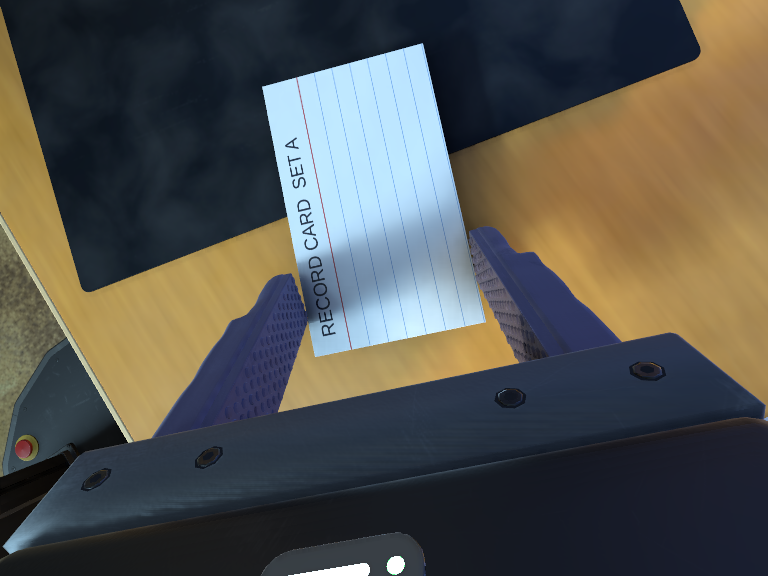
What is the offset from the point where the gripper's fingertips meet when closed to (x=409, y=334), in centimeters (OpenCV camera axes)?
(1.1, 2.5, 0.0)

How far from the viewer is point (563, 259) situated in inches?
8.48

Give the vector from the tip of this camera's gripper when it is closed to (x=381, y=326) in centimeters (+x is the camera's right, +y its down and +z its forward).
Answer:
(-0.2, 2.2, 0.1)

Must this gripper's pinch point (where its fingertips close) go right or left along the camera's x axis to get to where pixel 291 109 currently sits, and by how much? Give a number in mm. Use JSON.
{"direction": "left", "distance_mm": 43}

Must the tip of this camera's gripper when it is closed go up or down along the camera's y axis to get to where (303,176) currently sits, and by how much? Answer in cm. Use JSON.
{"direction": "up", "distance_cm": 4.6}

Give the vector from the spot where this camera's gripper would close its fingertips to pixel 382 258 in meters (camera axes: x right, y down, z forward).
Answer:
(-0.001, -0.008, 0.003)

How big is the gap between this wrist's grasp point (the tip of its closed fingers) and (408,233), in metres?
0.022

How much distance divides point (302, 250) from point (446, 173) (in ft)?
0.237

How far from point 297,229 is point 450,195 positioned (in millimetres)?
70

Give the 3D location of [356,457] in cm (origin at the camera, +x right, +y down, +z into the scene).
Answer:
(-0.4, 2.5, 6.4)

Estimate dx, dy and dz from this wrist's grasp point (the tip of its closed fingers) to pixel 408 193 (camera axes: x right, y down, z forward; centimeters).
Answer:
(1.0, -3.7, 0.3)

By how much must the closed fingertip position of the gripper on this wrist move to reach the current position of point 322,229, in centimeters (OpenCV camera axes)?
(-2.8, -2.1, 0.7)

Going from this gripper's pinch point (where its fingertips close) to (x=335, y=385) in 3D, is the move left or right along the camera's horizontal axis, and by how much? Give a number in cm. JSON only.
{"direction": "left", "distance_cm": 2.6}

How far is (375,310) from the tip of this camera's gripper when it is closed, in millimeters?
15

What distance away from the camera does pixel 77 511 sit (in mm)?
68

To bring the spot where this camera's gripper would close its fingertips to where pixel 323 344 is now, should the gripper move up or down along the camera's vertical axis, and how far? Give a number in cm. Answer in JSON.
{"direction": "down", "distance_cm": 3.0}

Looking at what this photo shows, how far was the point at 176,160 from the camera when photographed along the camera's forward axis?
0.241m

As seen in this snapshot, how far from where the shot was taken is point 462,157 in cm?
22.4

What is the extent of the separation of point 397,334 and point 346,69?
12.2 centimetres

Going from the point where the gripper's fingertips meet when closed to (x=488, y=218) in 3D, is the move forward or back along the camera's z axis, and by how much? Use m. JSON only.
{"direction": "forward", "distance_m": 0.035}
